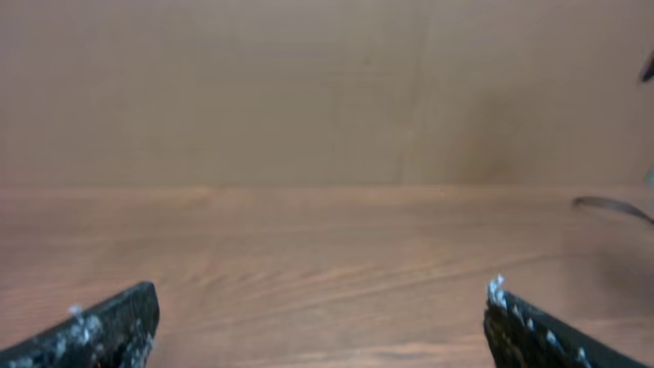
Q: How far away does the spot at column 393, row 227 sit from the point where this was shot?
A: About 0.525 meters
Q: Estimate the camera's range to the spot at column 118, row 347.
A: About 0.078 meters
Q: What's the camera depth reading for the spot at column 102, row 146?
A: About 0.548 meters
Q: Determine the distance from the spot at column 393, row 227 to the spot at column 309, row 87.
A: About 0.279 meters
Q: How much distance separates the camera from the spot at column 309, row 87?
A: About 0.579 meters
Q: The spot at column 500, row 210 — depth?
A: About 0.615 meters
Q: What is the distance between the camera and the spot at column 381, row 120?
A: About 0.629 meters
